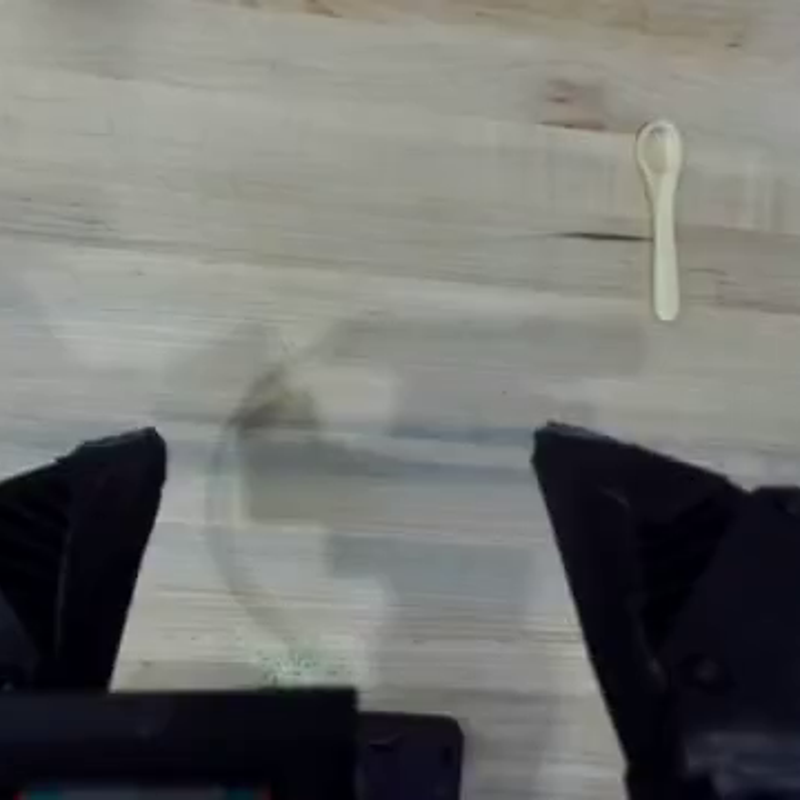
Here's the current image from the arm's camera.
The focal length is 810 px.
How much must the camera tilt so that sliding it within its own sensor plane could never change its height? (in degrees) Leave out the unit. 9
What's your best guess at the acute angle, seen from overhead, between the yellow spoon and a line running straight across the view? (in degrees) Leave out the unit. 90
